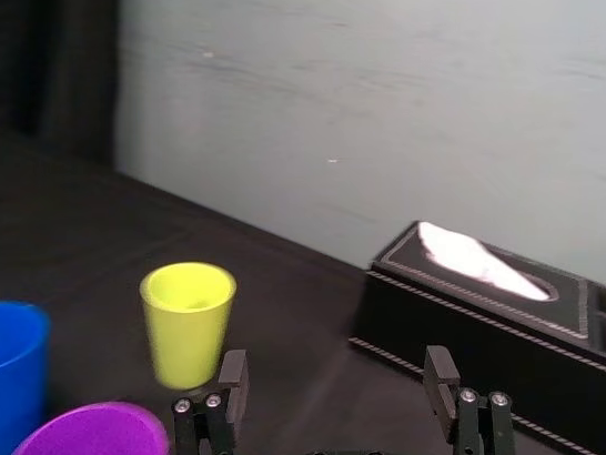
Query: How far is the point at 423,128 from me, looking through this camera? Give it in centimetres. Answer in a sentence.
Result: The point at 423,128 is at a depth of 70.5 cm.
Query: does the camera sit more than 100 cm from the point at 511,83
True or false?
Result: False
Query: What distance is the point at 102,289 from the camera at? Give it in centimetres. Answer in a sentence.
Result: The point at 102,289 has a depth from the camera of 43.6 cm.
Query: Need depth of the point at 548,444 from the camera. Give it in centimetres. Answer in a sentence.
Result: The estimated depth of the point at 548,444 from the camera is 33.5 cm.
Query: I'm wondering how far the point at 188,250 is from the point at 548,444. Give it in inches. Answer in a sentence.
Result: From the point at 548,444 to the point at 188,250 it is 16.0 in.
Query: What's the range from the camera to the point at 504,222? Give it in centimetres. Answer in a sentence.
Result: The distance between the lens and the point at 504,222 is 68.4 cm.
